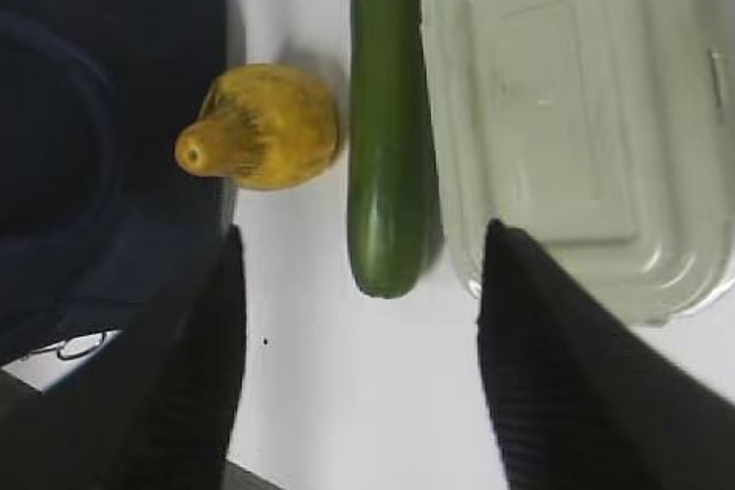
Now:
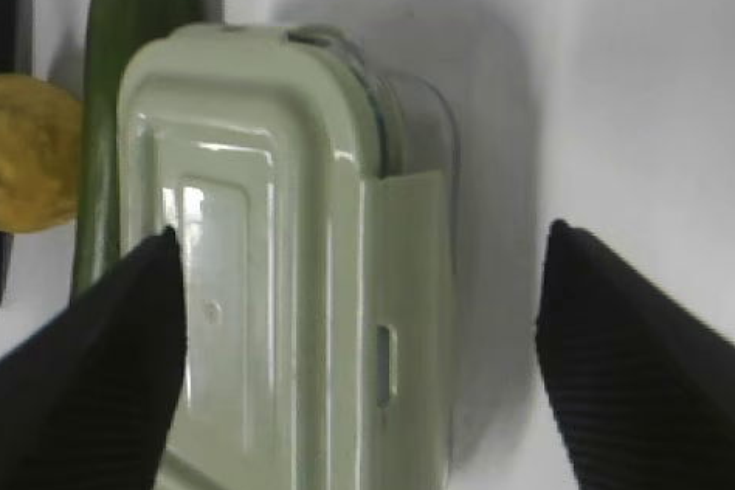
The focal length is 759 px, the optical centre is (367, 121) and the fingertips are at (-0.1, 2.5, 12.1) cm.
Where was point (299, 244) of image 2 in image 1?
[634, 9]
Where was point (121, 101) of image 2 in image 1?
out of view
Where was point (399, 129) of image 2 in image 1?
out of view
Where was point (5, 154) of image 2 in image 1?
[277, 108]
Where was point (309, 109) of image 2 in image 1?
out of view
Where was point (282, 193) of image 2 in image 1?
out of view
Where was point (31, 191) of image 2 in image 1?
[297, 139]
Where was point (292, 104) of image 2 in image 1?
out of view
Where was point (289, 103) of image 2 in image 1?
out of view
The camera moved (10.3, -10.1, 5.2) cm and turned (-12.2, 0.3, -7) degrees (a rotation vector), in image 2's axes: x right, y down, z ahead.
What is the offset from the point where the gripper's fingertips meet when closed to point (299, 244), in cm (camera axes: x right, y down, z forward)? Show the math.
In image 1: (634, 9)
Lens distortion: small
Corrected for the turn = (634, 9) rotated by (12.2, -0.3, 7) degrees = (666, -127)
Disparity in y = -127 - 244 = -371 px
Pixels from centre = -127 - 121 = -248 px
Depth = (focal length * move down - pixels from centre * move ahead) / disparity = (759 * (-10.1) - (-248) * 5.2) / (-371) = (-7665.9 - (-1289.6)) / (-371) = -6376.3 / (-371) = 17.2 cm
Right of the camera = (x - centre x) * depth / focal length = (299 - 367) * 17.2 / 759 = -1.5 cm
Down from the camera = (y - centre y) * depth / focal length = (244 - 121) * 17.2 / 759 = 2.8 cm
Offset = (right, down, depth) - fingertips = (-1.5, 2.8, 17.2) - (-0.1, 2.5, 12.1) = (-1.4, 0.3, 5.1) cm
If I closed now, would that point be between the fingertips? no
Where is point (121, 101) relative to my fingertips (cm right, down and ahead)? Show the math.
In image 1: out of view, so can't triangulate
Depth ~ 22.0 cm
Right of the camera = (x - centre x) * depth / focal length = (121 - 367) * 22.0 / 759 = -7.1 cm
Down from the camera = (y - centre y) * depth / focal length = (101 - 121) * 22.0 / 759 = -0.6 cm
Offset = (right, down, depth) - fingertips = (-7.1, -0.6, 22.0) - (-0.1, 2.5, 12.1) = (-7.0, -3.1, 9.9) cm
If I closed now, would that point be between the fingertips? no
